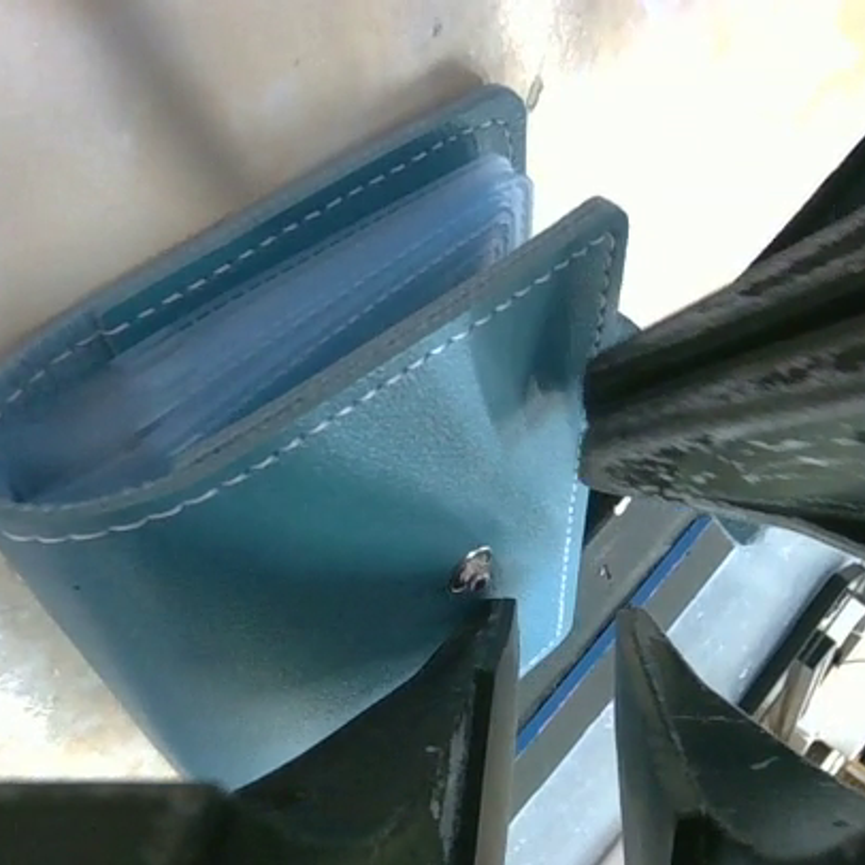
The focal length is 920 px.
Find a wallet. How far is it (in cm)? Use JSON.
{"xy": [263, 452], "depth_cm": 8.6}
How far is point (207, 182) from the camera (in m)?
0.091
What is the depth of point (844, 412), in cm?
8.9
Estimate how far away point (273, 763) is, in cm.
12.8
